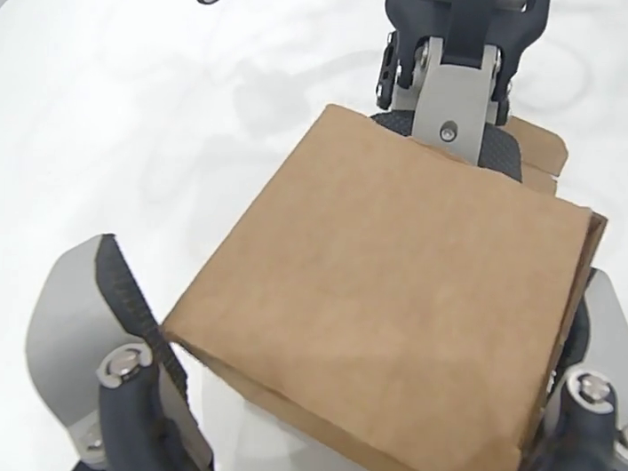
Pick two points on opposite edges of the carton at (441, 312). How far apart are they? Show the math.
True size: about 8.2 cm
Endpoints: (251, 204), (547, 373)
Size in the image = sqrt((547 - 251)^2 + (373 - 204)^2) = 341 px
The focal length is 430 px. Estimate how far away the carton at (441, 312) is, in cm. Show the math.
Distance from the camera = focal length * true size / size in the image = 430 * 8.2 / 341 = 10.3 cm
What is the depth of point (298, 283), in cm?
9.9
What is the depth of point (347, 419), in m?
0.085
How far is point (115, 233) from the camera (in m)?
0.196
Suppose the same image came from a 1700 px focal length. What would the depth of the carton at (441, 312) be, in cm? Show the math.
Distance from the camera = focal length * true size / size in the image = 1700 * 8.2 / 341 = 40.9 cm
